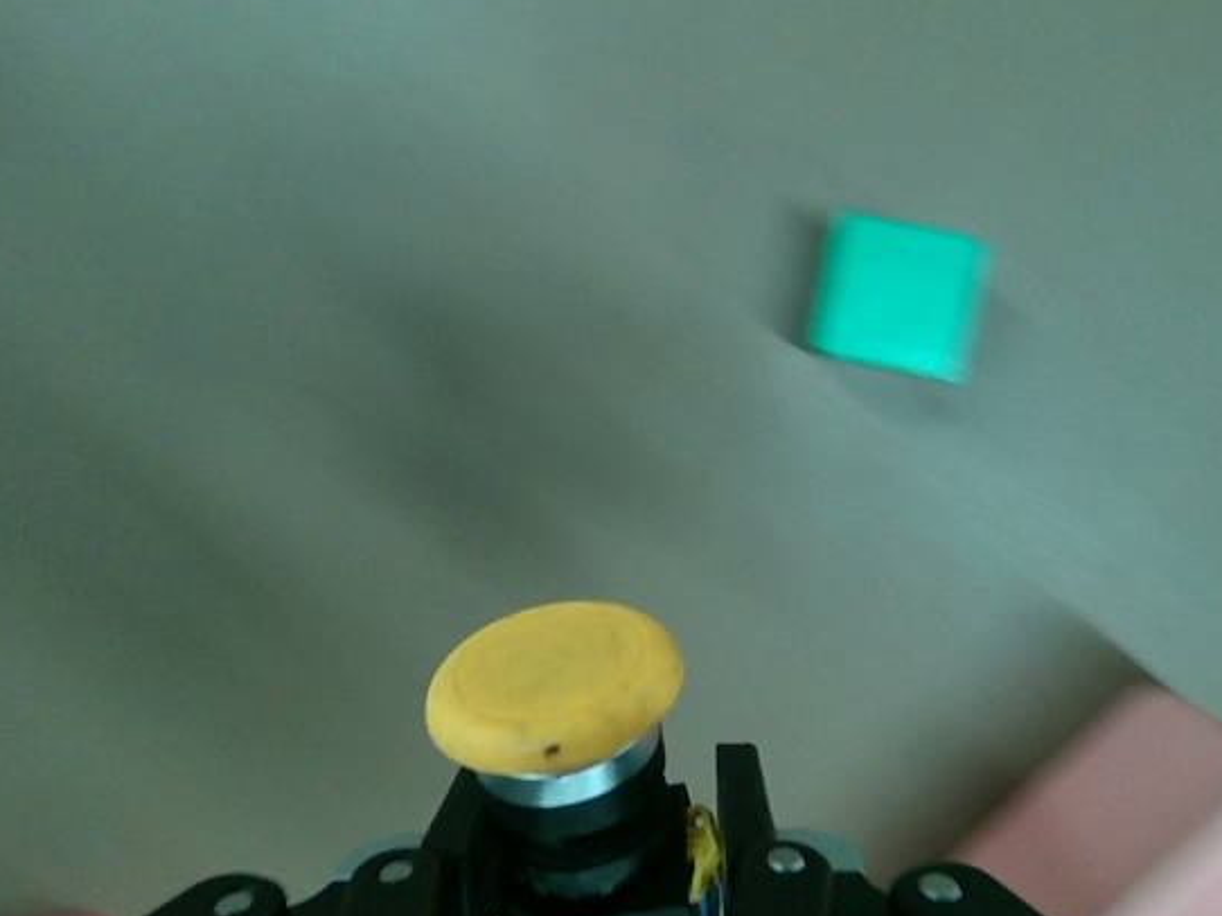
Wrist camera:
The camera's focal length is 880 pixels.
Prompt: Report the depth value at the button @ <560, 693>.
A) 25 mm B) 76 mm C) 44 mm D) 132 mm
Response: D

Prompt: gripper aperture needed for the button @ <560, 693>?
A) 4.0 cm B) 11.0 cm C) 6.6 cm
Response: A

